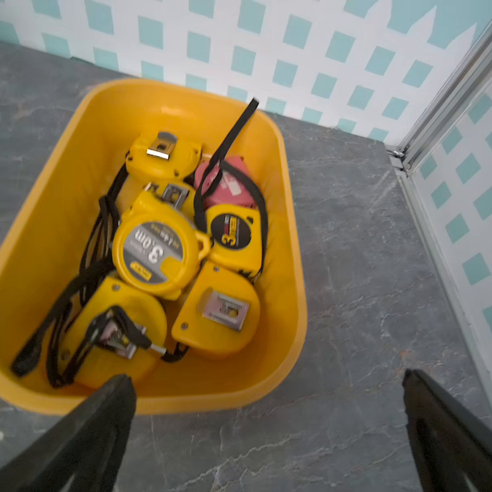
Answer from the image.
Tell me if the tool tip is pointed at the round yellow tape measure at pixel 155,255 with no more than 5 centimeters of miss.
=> no
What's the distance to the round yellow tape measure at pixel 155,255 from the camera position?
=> About 19.4 centimeters from the camera.
